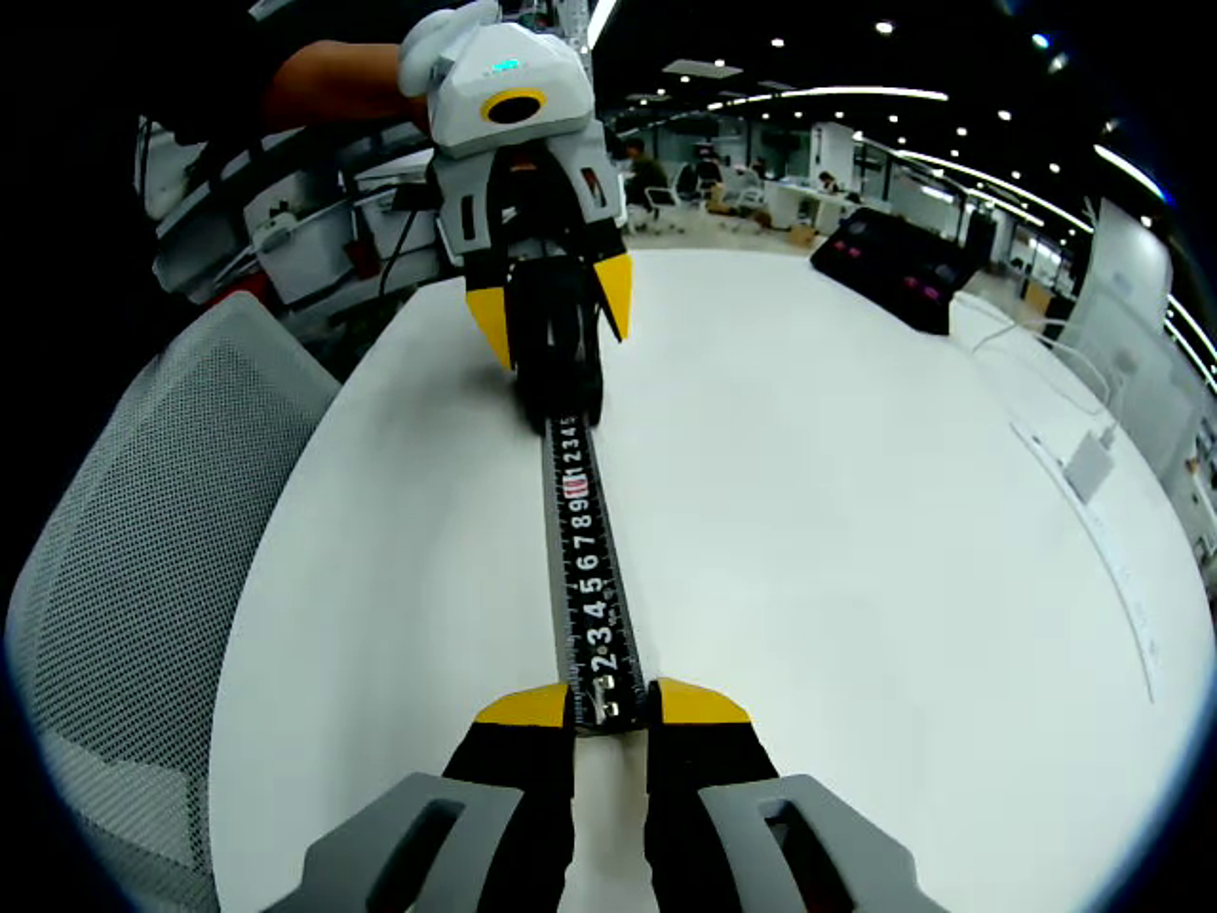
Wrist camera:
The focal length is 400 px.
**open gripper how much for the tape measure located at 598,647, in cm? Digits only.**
2.6

